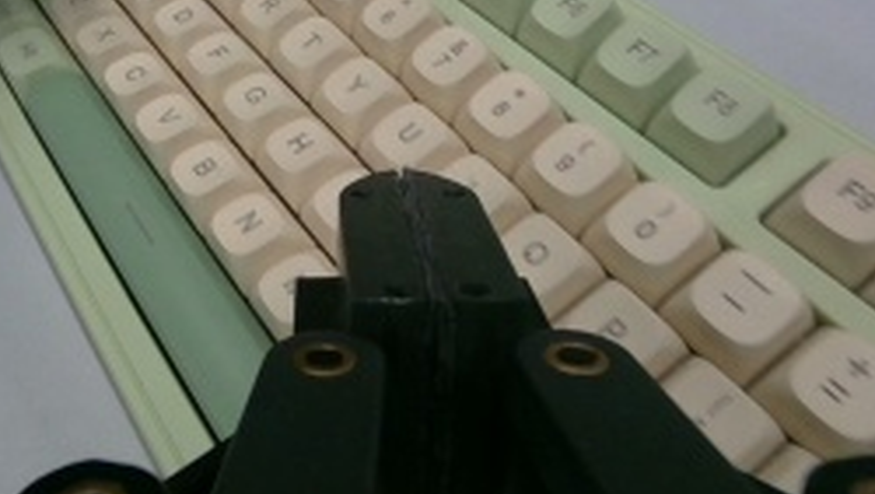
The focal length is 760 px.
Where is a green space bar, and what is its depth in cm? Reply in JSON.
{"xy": [197, 317], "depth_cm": 14.7}
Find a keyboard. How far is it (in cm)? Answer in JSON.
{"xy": [288, 22], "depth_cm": 18.7}
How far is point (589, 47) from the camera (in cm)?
16.1
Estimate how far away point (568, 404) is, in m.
0.061
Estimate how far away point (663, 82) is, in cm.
14.9
